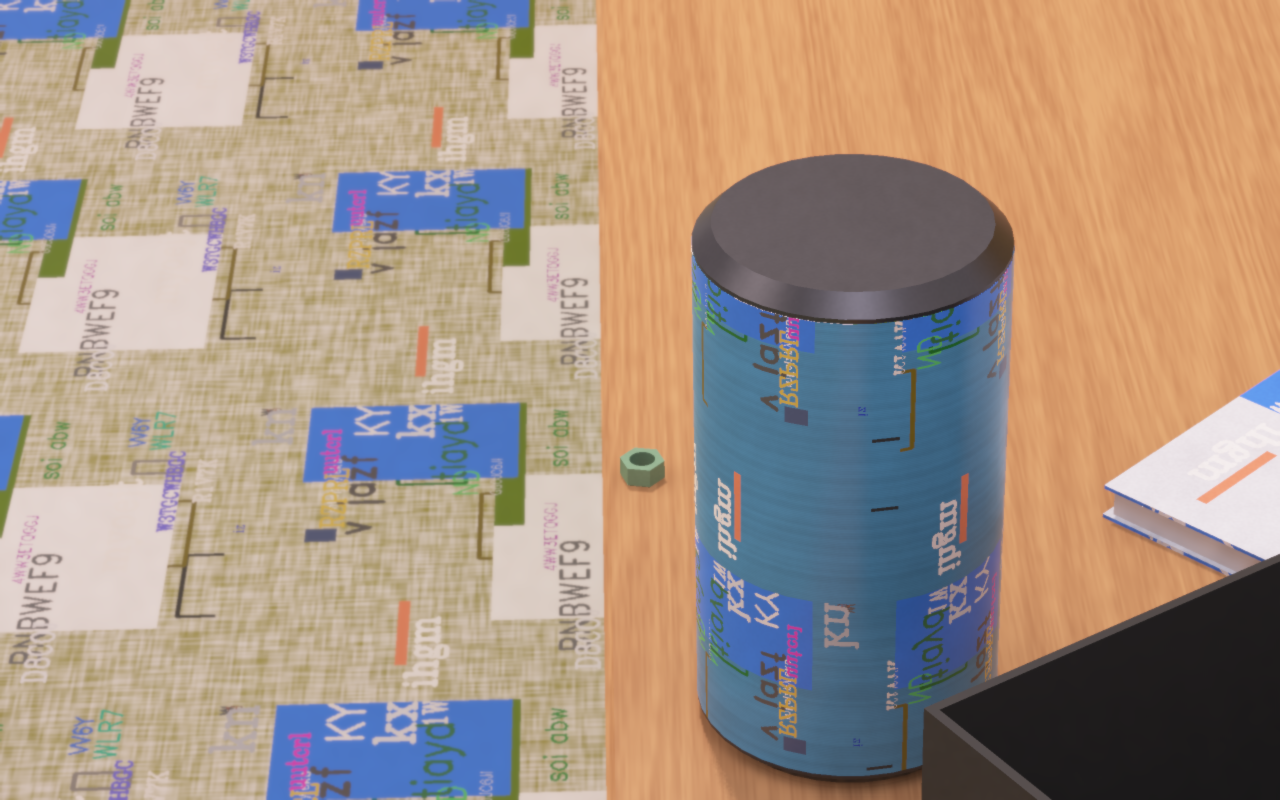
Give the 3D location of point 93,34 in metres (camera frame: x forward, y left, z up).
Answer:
(2.964, 0.451, 0.301)

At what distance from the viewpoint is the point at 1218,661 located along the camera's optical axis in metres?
0.716

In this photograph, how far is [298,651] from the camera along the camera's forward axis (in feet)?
7.287

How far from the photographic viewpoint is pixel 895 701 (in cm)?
75.7

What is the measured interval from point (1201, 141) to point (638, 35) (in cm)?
17.6

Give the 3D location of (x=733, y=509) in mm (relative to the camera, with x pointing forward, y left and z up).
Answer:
(744, -19, -23)

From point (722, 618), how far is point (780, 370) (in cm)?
7.0

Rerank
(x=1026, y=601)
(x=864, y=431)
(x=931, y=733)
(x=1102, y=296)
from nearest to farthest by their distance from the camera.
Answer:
(x=931, y=733) < (x=864, y=431) < (x=1026, y=601) < (x=1102, y=296)

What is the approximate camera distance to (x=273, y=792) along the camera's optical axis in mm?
2102

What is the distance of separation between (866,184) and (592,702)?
1445 millimetres

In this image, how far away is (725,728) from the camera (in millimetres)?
777

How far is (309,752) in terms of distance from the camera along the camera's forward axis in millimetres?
2134

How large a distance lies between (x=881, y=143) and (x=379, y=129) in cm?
181.5

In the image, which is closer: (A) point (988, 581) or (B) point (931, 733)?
(B) point (931, 733)

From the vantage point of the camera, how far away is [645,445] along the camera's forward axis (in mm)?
889

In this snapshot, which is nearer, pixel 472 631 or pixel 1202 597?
pixel 1202 597

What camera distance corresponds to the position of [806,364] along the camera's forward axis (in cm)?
71.4
